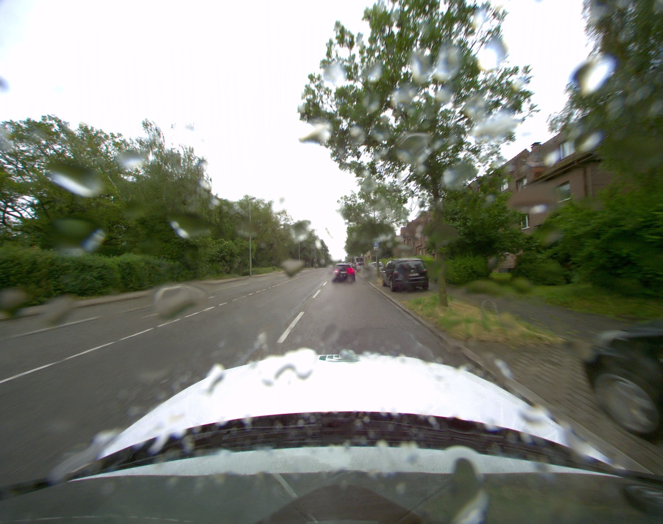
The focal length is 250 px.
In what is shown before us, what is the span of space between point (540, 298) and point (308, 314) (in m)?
7.28

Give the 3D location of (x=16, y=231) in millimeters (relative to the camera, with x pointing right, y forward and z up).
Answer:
(-24561, 19081, 2217)

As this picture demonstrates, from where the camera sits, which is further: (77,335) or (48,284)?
(48,284)

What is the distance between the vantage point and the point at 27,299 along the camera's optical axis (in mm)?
10358

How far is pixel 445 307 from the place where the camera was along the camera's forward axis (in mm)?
6850

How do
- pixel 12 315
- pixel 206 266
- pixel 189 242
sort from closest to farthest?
pixel 12 315 < pixel 189 242 < pixel 206 266

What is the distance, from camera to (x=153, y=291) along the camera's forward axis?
1617 centimetres

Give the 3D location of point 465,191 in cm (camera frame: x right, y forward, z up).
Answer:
(397, 760, 208)

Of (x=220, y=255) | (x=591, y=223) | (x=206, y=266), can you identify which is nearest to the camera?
(x=591, y=223)

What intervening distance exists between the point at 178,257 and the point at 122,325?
631 inches

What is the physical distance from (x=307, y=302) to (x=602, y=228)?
370 inches

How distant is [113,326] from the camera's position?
6416mm

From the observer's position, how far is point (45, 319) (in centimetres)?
798

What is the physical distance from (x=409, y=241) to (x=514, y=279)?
129 feet

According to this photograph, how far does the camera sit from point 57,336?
5665 millimetres

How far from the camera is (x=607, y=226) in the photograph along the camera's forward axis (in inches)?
281

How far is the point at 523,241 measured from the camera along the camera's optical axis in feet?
41.0

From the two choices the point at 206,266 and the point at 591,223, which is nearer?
the point at 591,223

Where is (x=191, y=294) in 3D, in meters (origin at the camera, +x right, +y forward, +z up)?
(-8.22, 14.07, -1.91)

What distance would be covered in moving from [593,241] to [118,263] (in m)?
21.7

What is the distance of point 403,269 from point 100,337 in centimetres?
1059

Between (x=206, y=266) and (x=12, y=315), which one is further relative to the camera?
(x=206, y=266)

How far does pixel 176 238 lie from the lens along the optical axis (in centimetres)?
2067
